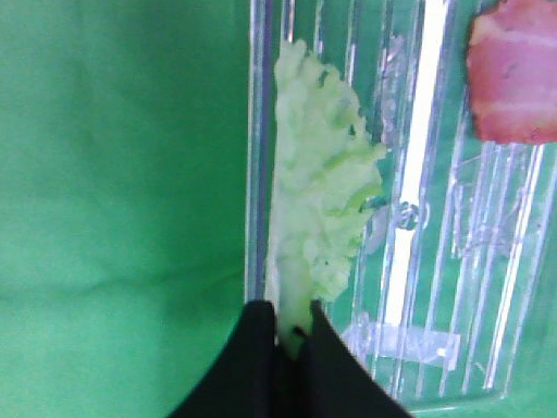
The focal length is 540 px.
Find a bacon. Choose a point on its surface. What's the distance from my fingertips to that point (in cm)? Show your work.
Where the fingertips would meet: at (278, 339), depth ~ 12.1 cm
Bacon: at (547, 61), depth ~ 18.6 cm
Forward = object depth - fingertip depth = 18.6 - 12.1 = 6.5 cm
Right of the fingertips ~ 9.3 cm
Down from the fingertips ~ -7.9 cm
Total distance = sqrt(forward**2 + right**2 + down**2) = sqrt(6.5**2 + 9.3**2 + (-7.9)**2) = 13.8 cm
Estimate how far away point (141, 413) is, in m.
0.212
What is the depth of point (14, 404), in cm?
19.9
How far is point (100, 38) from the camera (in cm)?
16.2
